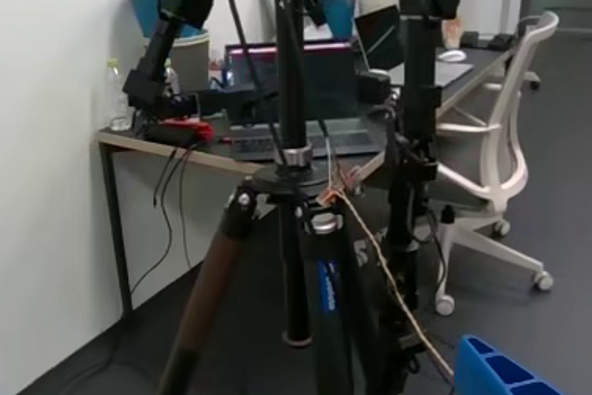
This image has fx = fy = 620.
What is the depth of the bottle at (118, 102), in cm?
186.0
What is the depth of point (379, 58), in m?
2.22
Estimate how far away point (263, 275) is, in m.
2.35
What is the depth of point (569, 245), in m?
2.41
